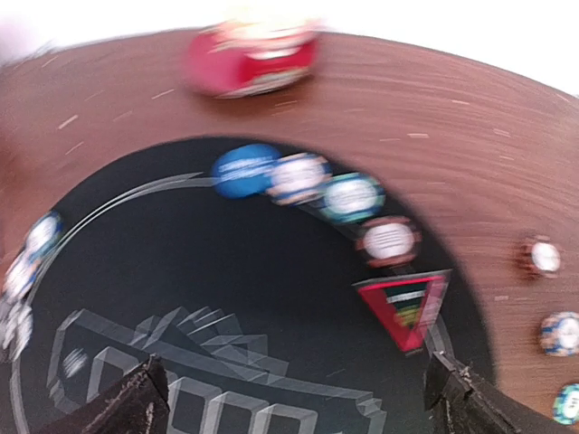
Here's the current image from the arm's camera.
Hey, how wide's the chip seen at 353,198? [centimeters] 5 centimeters.
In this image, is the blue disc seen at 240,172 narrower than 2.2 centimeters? Nope.
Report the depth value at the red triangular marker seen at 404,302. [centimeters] 22 centimeters.
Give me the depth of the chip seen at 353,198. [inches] 9 inches.
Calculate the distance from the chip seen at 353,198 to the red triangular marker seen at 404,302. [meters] 0.09 meters.
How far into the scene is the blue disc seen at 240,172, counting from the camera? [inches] 10 inches.
